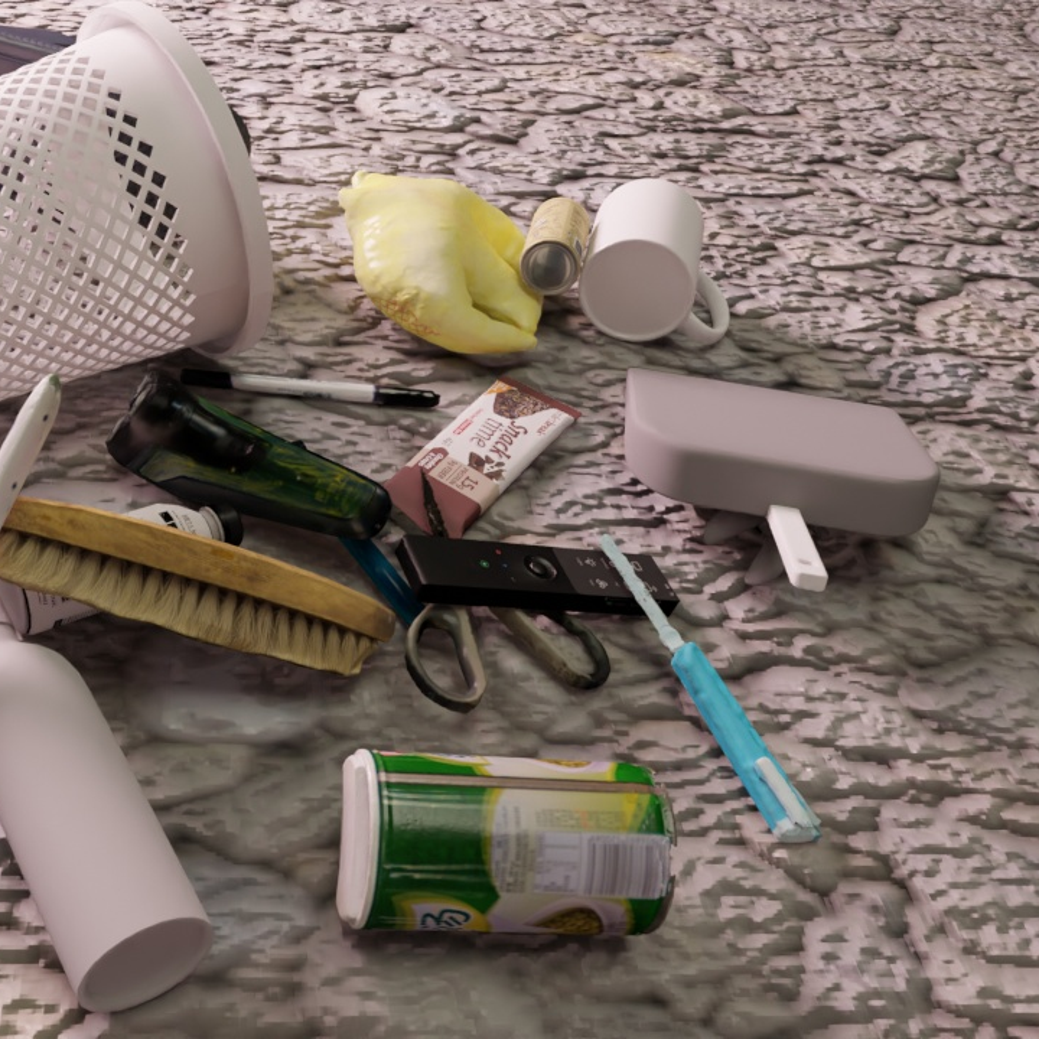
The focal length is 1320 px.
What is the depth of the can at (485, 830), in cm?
51.3
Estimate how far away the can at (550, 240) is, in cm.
85.4
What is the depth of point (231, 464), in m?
0.632
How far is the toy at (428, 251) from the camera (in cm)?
85.1
